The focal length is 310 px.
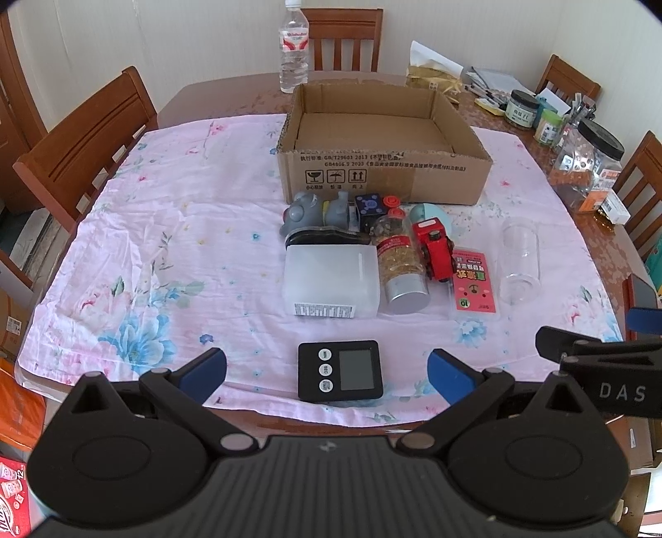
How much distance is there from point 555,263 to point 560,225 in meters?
0.09

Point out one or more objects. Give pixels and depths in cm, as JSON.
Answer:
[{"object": "pink floral cloth", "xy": [165, 232], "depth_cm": 34.0}]

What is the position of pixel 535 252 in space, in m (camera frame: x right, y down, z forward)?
(0.226, -0.028, 0.280)

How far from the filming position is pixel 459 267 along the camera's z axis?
30.3 centimetres

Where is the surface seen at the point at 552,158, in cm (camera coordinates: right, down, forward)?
(46.3, -24.7, 47.7)

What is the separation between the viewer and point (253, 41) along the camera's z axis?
1049 mm

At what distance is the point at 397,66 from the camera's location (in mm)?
1174

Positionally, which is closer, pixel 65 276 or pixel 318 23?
pixel 65 276

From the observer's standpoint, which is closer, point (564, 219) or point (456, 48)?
point (564, 219)

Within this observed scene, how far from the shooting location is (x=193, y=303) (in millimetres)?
288

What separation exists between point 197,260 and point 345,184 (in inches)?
7.37

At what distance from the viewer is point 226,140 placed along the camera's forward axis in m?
0.46

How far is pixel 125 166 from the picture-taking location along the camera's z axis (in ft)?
1.43

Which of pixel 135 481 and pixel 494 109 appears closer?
pixel 135 481

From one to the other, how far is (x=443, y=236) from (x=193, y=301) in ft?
0.83

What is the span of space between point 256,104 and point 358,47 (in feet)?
2.84

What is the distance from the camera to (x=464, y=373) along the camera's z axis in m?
0.10

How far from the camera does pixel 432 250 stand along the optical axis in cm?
27.2
